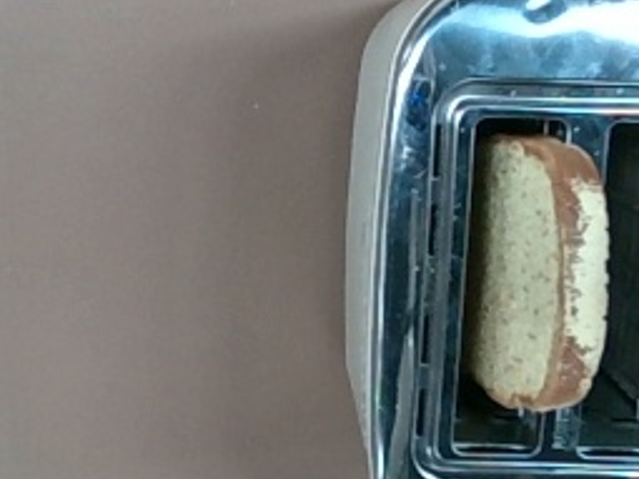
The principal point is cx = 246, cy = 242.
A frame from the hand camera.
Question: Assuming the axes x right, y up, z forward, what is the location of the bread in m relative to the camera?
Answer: [0.106, 0.011, 0.356]

